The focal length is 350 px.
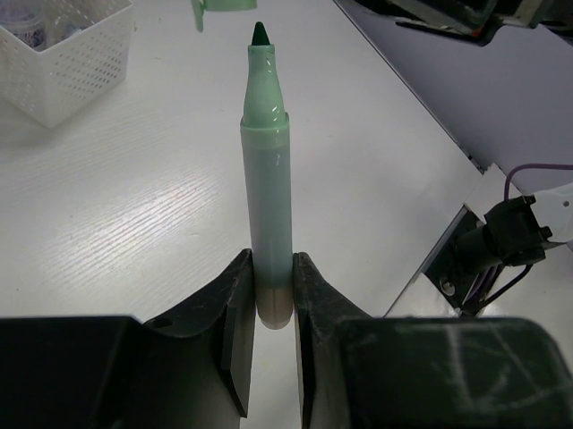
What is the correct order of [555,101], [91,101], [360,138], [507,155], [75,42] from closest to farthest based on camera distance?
1. [75,42]
2. [91,101]
3. [360,138]
4. [555,101]
5. [507,155]

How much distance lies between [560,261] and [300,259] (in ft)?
2.609

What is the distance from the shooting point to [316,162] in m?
0.513

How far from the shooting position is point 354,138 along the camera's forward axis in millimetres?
578

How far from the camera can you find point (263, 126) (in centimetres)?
9.6

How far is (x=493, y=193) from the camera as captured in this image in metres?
0.696

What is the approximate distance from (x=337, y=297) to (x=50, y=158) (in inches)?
14.43

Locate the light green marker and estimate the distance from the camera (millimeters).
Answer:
[267,178], 103 millimeters

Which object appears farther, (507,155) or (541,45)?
(507,155)

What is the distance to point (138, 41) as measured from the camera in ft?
1.496

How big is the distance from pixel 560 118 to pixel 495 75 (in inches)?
5.49

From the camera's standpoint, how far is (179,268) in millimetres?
359

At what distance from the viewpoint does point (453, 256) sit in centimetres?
55.5

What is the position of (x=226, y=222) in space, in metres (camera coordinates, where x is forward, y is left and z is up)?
(0.405, 0.072, -0.004)

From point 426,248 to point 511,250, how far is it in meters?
0.117

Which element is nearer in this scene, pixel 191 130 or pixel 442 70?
pixel 191 130

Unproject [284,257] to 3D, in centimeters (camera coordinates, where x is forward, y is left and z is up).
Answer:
(12.0, 0.2, -1.3)

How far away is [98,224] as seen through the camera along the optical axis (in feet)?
1.117
